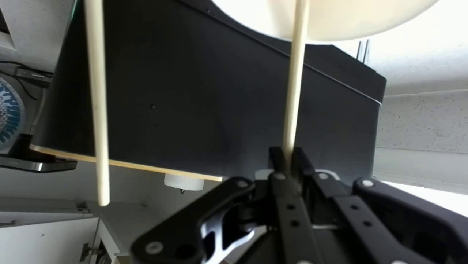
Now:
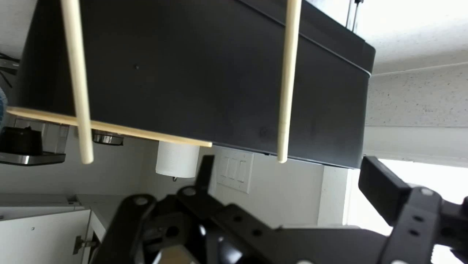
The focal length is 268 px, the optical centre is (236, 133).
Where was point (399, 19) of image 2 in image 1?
[411, 47]
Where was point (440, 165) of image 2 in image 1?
[452, 193]
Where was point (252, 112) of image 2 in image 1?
[262, 146]
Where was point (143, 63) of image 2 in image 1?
[159, 103]
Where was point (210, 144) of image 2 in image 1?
[220, 179]
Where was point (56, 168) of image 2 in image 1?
[67, 174]
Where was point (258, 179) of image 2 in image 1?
hidden
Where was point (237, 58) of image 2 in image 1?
[248, 93]
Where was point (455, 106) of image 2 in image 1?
out of view
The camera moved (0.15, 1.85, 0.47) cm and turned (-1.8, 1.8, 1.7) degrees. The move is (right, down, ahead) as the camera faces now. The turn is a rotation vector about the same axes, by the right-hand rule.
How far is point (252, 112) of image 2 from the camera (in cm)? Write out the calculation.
Same point in image 1: (262, 146)
Lens distortion: small
With the camera's turn undone = (262, 146) rotated by (1.8, -1.8, -1.7) degrees = (254, 137)
Parallax in y = 137 - 112 = 25 px
Pixels from centre = 137 - 133 = 4 px
Depth = (focal length * move down - pixels from centre * move ahead) / parallax = (268 * 1.85 - 4 * 0.47) / 25 = (495.8 - 1.88) / 25 = 493.92 / 25 = 19.8 cm
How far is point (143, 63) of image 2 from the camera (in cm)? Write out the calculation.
Same point in image 1: (159, 103)
Lens distortion: small
With the camera's turn undone = (159, 103) rotated by (1.8, -1.8, -1.7) degrees = (148, 97)
Parallax in y = 97 - 63 = 34 px
Pixels from centre = 97 - 133 = -36 px
Depth = (focal length * move down - pixels from centre * move ahead) / parallax = (268 * 1.85 - (-36) * 0.47) / 34 = (495.8 - (-16.92)) / 34 = 512.72 / 34 = 15.1 cm
